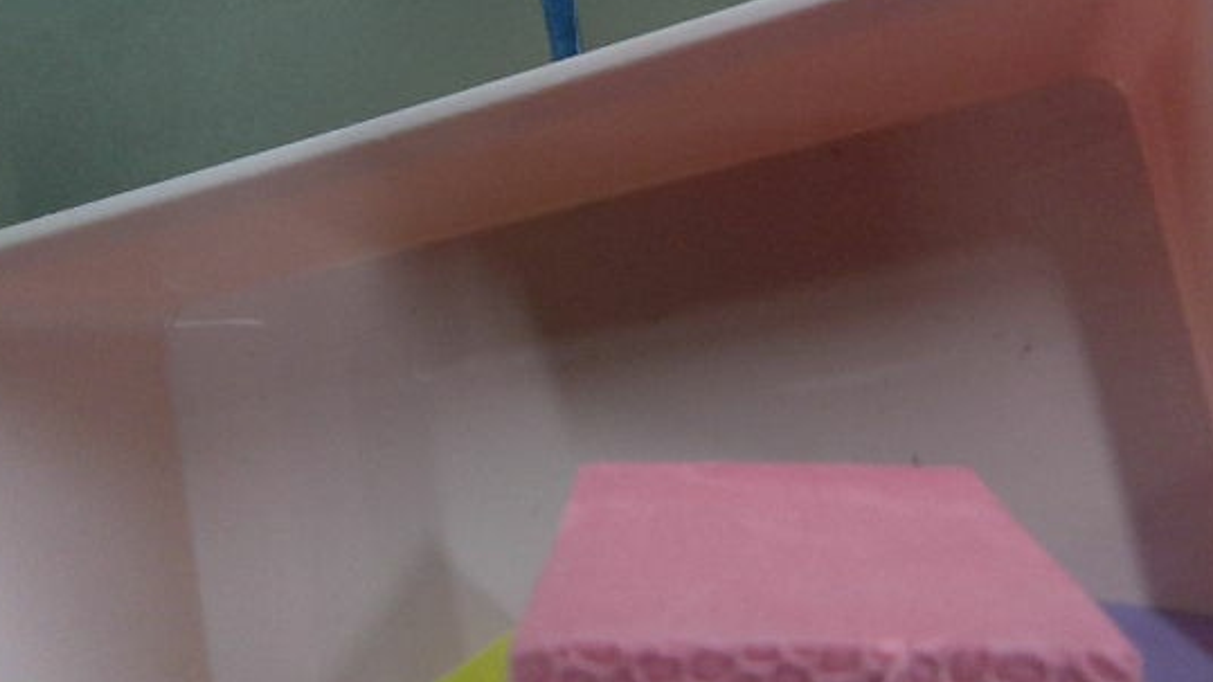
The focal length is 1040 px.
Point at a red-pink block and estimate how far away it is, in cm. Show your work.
Pixel: (719, 602)
Opposite edges: (532, 600), (1090, 600)
Apparent size = 1090 - 532 = 558 px
True size ≈ 5.3 cm
Depth = focal length × true size / apparent size = 1040 × 5.3 / 558 = 9.9 cm
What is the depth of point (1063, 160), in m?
0.26
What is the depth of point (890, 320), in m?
0.27
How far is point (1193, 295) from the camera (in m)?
0.24
